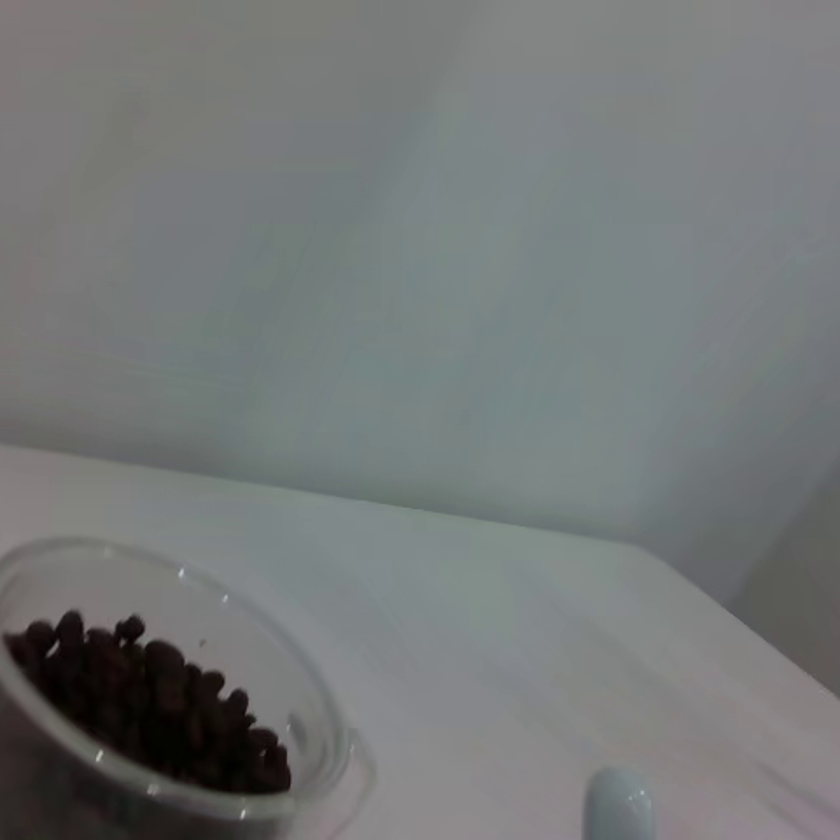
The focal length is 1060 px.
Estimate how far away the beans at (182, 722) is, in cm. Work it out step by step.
True size ≈ 6.9 cm
Endpoints: (34, 621), (282, 791)
Apparent size = √((282 - 34)² + (791 - 621)²) = 301 px
Distance from the camera = focal length · true size / apparent size = 1060 · 6.9 / 301 = 24.3 cm
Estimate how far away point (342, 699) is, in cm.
42.8
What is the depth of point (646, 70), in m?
0.58
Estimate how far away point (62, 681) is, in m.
0.24
